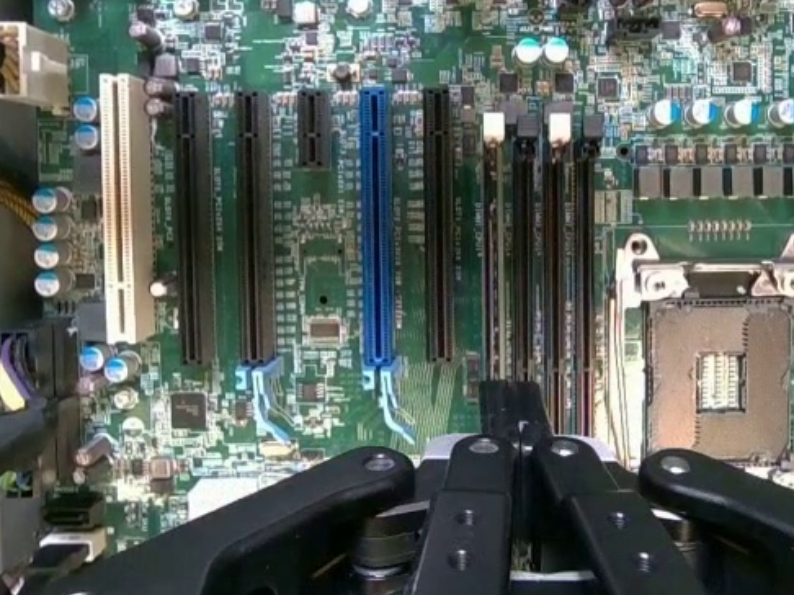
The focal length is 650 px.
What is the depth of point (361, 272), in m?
0.22
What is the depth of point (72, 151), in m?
0.21
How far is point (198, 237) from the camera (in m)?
0.21
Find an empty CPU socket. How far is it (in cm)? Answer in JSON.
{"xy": [721, 376], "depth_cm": 22.0}
